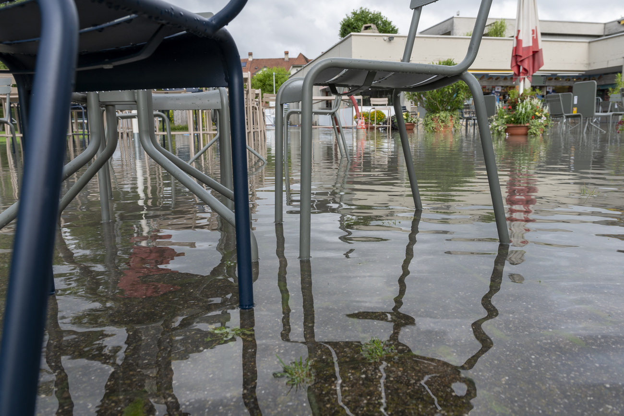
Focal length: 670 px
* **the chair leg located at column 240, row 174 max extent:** 0.48 metres.
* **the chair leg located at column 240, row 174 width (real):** 0.02 metres.
